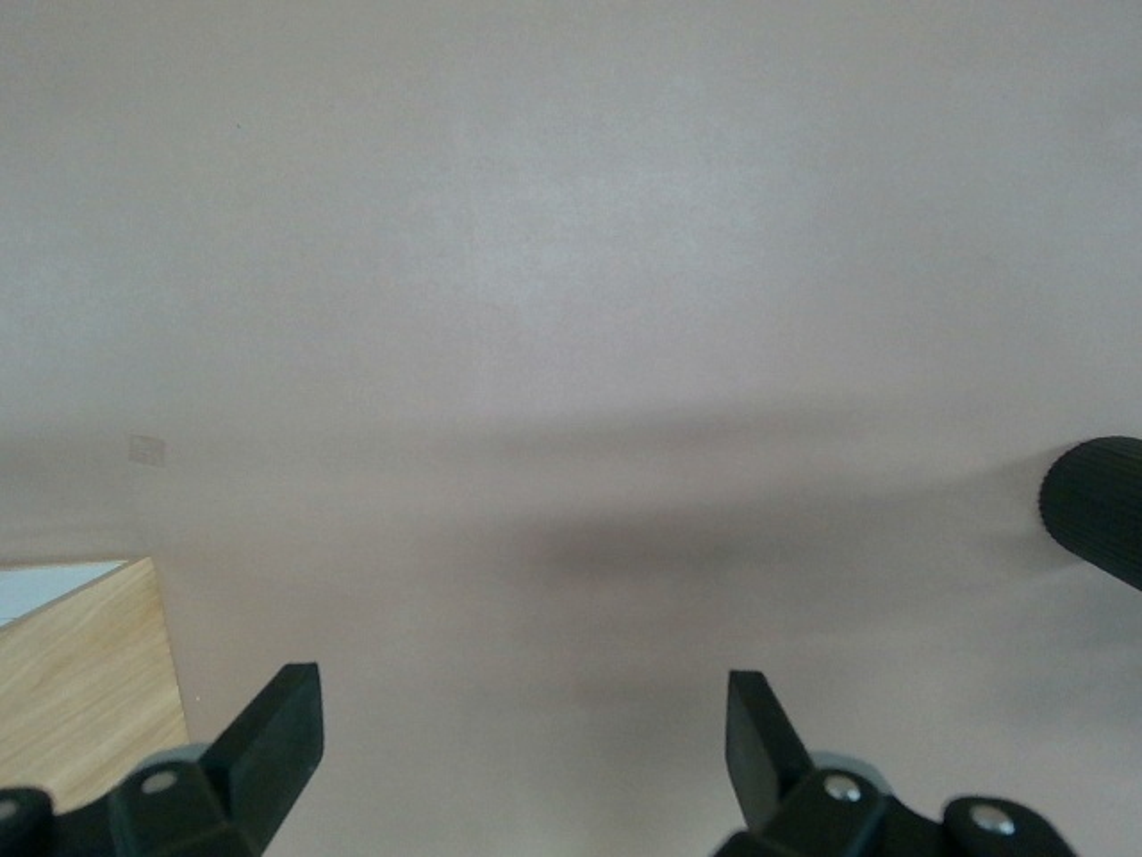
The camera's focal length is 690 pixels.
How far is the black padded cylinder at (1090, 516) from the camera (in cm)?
48.9
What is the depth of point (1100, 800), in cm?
55.4
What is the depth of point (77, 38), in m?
0.498
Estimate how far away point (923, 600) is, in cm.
53.3
